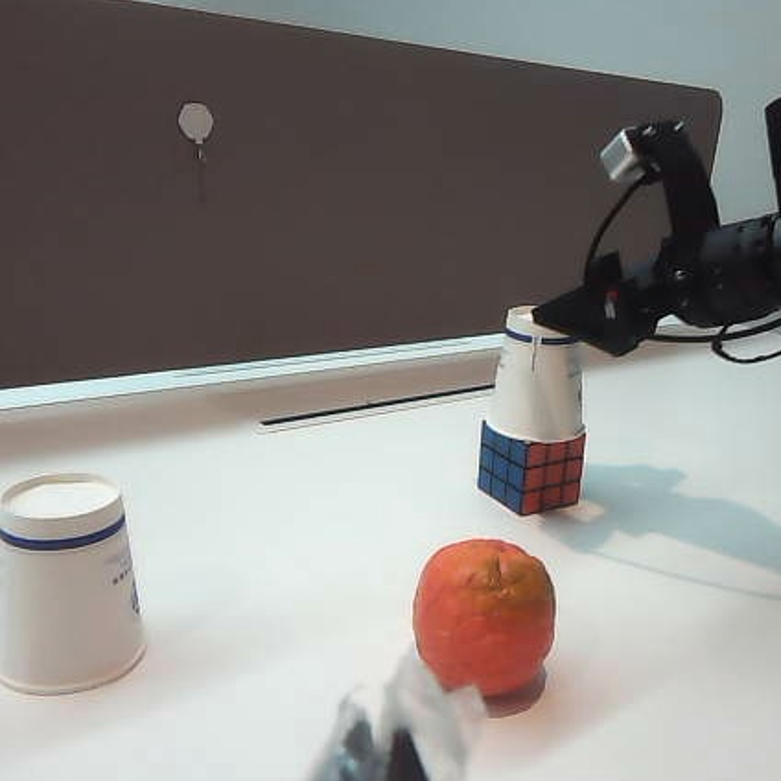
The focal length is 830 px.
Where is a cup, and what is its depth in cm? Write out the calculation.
Location: (67, 597)
Edges: (69, 474), (69, 691)
Span in pixels = 691 - 474 = 217 px
Actual span ~ 9.9 cm
Distance = focal length * actual span / span in pixels = 830 * 9.9 / 217 = 37.9 cm
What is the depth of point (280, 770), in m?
0.357
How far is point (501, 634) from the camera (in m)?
0.386
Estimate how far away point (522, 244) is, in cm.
103.0
